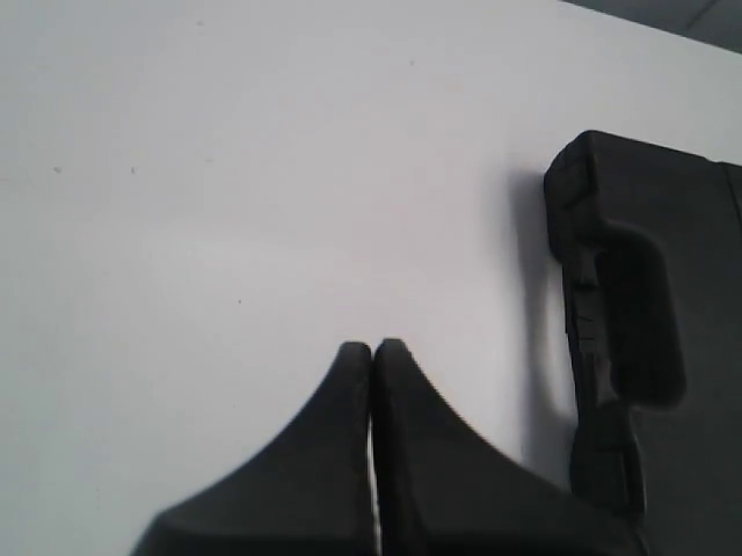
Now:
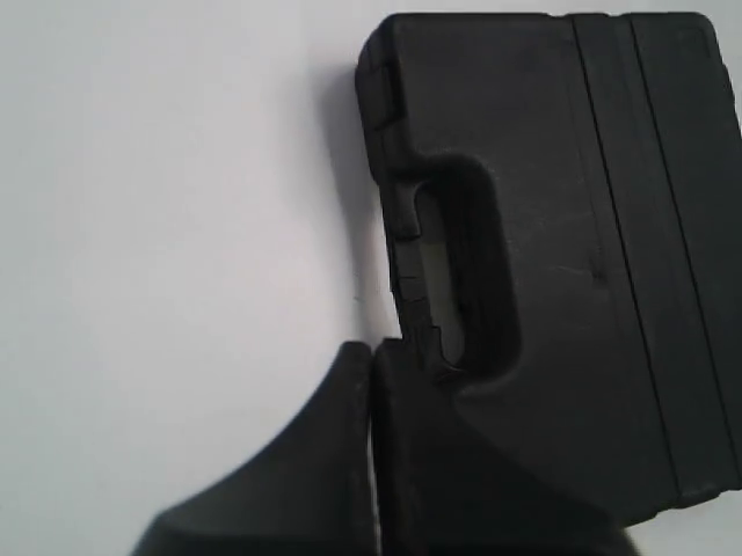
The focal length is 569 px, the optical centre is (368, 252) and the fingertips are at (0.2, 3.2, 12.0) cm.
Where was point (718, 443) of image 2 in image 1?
out of view
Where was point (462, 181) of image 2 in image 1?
[636, 253]
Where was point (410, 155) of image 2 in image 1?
[598, 222]
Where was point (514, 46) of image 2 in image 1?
[680, 172]
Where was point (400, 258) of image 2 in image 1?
[578, 302]
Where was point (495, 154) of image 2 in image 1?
[665, 238]
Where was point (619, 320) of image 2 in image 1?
out of view
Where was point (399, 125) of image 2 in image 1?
[590, 199]
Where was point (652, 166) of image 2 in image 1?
out of view
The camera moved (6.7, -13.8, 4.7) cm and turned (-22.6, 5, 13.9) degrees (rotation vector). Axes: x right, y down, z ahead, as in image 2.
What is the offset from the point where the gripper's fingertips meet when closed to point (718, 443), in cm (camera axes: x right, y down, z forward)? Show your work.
In image 1: out of view, so can't triangulate
Depth ≈ 28.5 cm
Right of the camera ≈ 17.3 cm
Down from the camera ≈ 9.4 cm
From the fingertips = (right, down, depth) - fingertips = (17.3, 9.4, 28.5) - (0.2, 3.2, 12.0) = (17.1, 6.2, 16.5) cm
Is that point where the fingertips would close? no
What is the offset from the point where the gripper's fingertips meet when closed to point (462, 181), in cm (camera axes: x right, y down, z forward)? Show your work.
In image 1: (636, 253)
Lens distortion: small
With the camera's turn undone = (636, 253) rotated by (22.6, -5, -13.9) degrees = (565, -43)
Disparity in y = -43 - 181 = -224 px
Pixels from centre = -43 - 252 = -295 px
Depth = (focal length × move down - pixels from centre × move ahead) / disparity = (569 × (-13.8) - (-295) × 4.7) / (-224) = (-7852.2 - (-1386.5)) / (-224) = -6465.7 / (-224) = 28.9 cm
Right of the camera = (x - centre x) × depth / focal length = (462 - 368) × 28.9 / 569 = 4.8 cm
Down from the camera = (y - centre y) × depth / focal length = (181 - 252) × 28.9 / 569 = -3.6 cm
From the fingertips = (right, down, depth) - fingertips = (4.8, -3.6, 28.9) - (0.2, 3.2, 12.0) = (4.6, -6.8, 16.9) cm
Is that point where the fingertips would close? no
